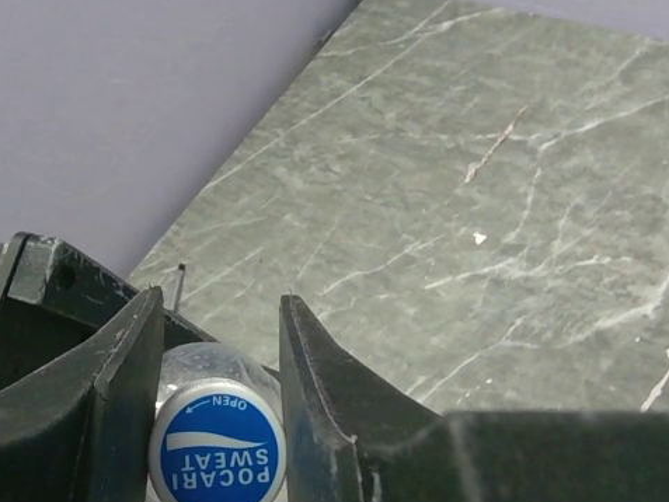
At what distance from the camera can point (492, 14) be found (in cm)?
72.4

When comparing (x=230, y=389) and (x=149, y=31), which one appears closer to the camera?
(x=230, y=389)

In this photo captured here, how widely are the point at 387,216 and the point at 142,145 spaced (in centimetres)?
28.9

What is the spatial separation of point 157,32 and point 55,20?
0.387ft

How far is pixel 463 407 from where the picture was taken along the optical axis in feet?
1.73

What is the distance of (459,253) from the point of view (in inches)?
23.40

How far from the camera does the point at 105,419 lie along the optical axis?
0.09m

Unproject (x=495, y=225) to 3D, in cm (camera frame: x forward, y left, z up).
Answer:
(59.7, -14.8, 2.5)

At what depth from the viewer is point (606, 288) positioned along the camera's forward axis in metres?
0.54

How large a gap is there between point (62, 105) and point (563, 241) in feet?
1.62

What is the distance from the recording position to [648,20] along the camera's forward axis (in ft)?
2.08

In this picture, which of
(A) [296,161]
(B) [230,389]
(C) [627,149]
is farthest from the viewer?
(A) [296,161]

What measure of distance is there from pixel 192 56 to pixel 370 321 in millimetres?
362

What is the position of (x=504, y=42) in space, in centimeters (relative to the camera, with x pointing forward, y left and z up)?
(69.9, -18.5, 23.2)

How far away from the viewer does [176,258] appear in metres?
0.70

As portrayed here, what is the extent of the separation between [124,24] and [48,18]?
0.272 feet

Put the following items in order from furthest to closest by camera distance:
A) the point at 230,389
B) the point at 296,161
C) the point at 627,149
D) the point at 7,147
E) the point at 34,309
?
the point at 296,161
the point at 627,149
the point at 7,147
the point at 34,309
the point at 230,389

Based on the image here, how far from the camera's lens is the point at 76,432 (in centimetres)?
7.4

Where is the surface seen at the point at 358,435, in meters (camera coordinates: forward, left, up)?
(0.069, -0.002, -0.020)

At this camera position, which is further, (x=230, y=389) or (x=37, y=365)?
(x=37, y=365)

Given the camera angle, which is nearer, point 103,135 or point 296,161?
point 103,135

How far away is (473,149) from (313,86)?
23.0cm

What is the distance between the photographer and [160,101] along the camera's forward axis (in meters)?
0.67
